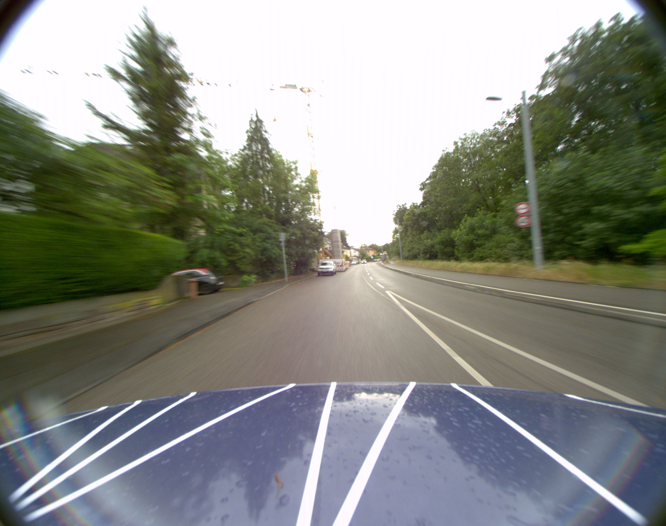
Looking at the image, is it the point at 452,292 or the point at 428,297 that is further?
the point at 452,292

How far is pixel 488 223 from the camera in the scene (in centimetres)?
2054

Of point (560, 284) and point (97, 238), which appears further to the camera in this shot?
point (560, 284)

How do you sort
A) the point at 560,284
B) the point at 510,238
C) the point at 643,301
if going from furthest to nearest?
the point at 510,238 > the point at 560,284 > the point at 643,301

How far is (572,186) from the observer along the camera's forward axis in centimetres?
1245

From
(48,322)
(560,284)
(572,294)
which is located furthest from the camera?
(560,284)

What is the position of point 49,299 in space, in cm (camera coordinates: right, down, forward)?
(-610, 72, 501)

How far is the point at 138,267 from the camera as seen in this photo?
6.82 m

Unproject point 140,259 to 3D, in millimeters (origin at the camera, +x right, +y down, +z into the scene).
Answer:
(-5674, -192, 6835)

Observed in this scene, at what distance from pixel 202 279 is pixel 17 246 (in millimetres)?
8329

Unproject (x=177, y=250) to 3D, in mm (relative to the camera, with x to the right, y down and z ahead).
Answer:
(-5822, -549, 8664)

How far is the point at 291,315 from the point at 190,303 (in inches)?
210

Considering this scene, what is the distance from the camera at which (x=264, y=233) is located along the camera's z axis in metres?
19.5

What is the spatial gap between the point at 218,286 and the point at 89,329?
6.94m

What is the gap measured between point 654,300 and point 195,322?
40.4 feet

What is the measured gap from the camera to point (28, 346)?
477cm

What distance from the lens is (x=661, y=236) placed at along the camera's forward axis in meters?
7.94

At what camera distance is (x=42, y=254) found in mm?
4576

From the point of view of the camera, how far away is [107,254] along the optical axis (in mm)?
5857

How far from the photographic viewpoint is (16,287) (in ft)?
14.1

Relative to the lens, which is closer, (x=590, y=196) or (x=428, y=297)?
(x=428, y=297)

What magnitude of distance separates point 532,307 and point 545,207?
26.8ft

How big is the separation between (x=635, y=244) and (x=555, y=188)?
394cm
